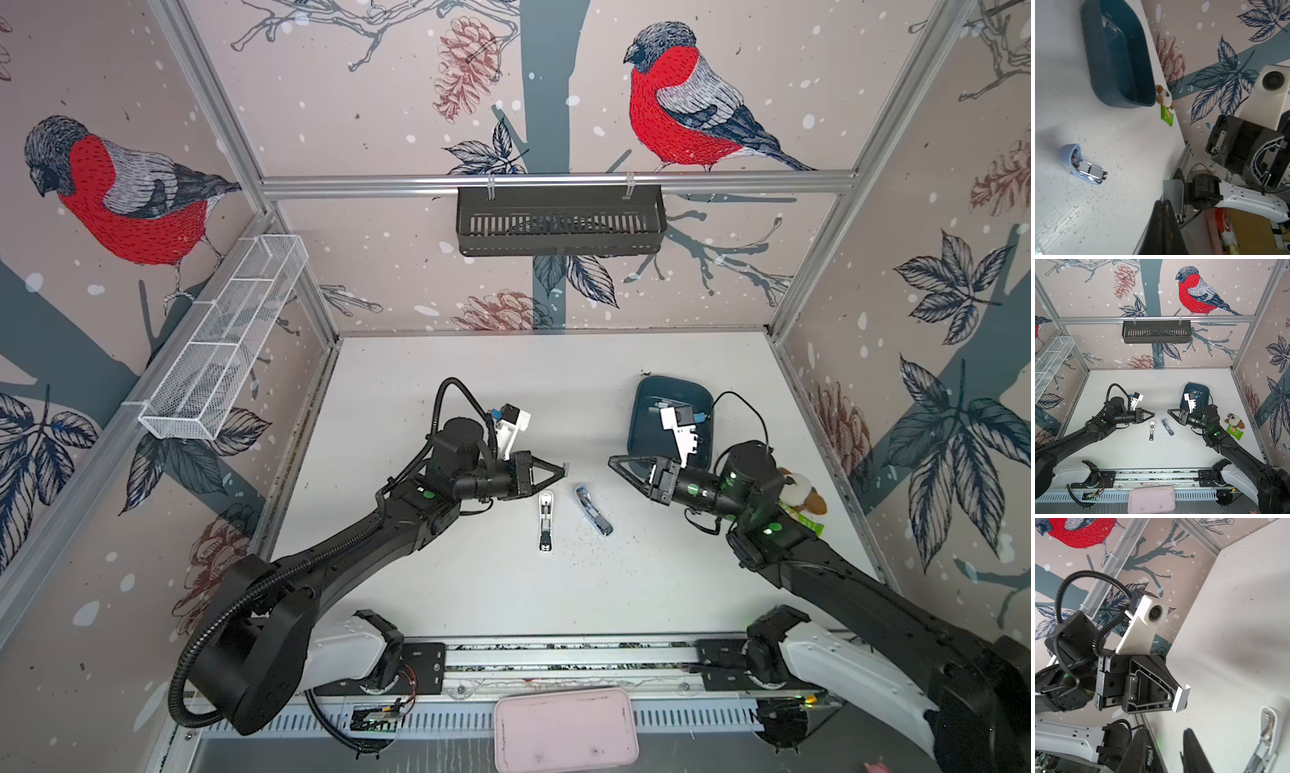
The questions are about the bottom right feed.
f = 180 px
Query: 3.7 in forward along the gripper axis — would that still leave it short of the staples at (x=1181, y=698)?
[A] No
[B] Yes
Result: [A]
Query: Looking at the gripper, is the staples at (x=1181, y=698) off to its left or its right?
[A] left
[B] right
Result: [B]
